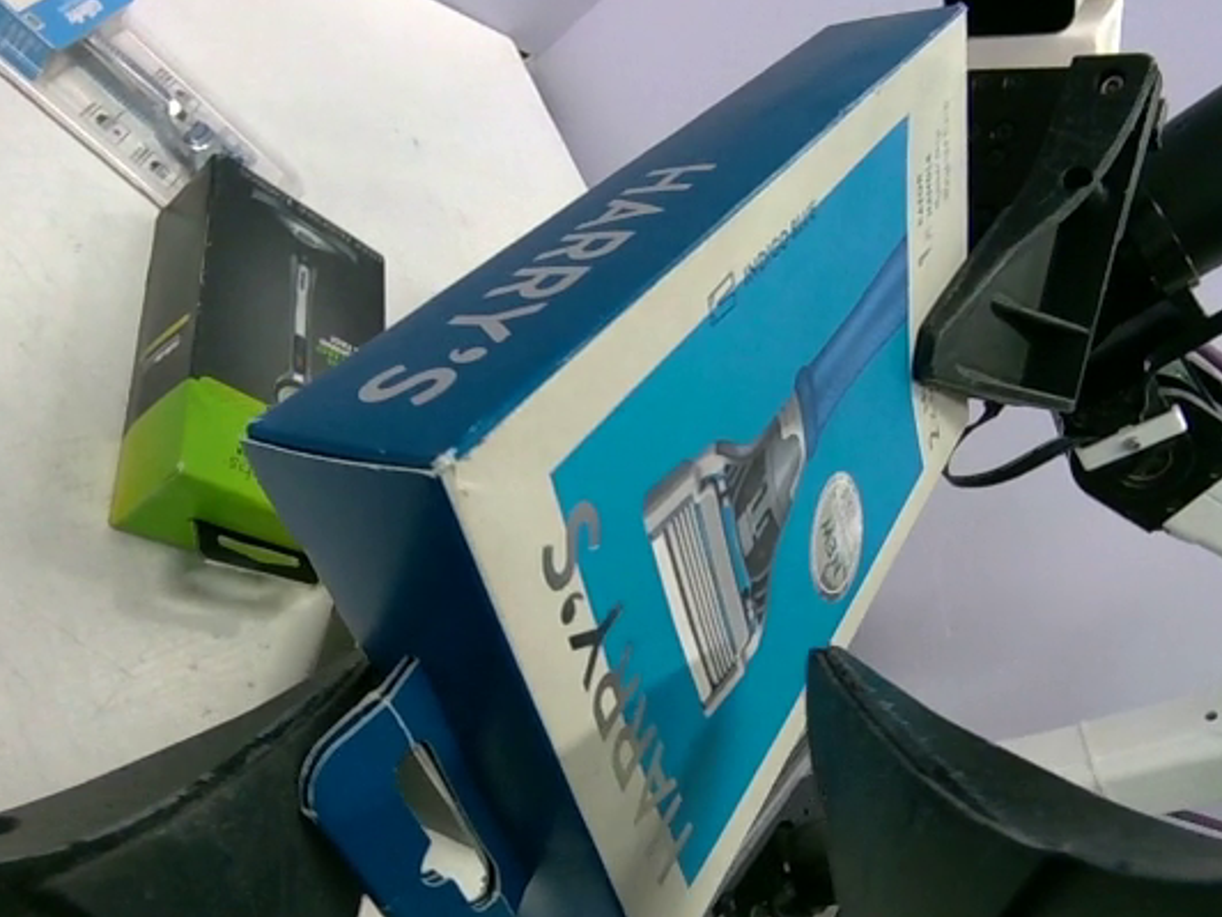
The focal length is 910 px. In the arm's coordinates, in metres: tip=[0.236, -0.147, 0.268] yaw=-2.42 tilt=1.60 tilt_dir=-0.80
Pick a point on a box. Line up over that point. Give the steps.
Box: pixel (263, 297)
Going straight down, the gripper lands at: (608, 658)
Gap right in the picture ≈ -0.034 m
Gap up in the picture ≈ 0.266 m
Picture right, in the arm's axes = (cos(yaw), sin(yaw)) = (cos(-2.42), sin(-2.42)) = (-0.751, -0.661)
Picture up, in the arm's axes = (-sin(yaw), cos(yaw)) = (0.661, -0.751)
Move = gap right × picture right + gap up × picture up = -0.034 × (-0.751, -0.661) + 0.266 × (0.661, -0.751) = (0.201, -0.177) m
Target = tip + move = (0.236, -0.147) + (0.201, -0.177) = (0.437, -0.324) m
Length of the move = √(0.201² + (-0.177)²) = 0.268 m
Lined up before moving (within 0.02 m)? 0.268 ≥ 0.02, so no
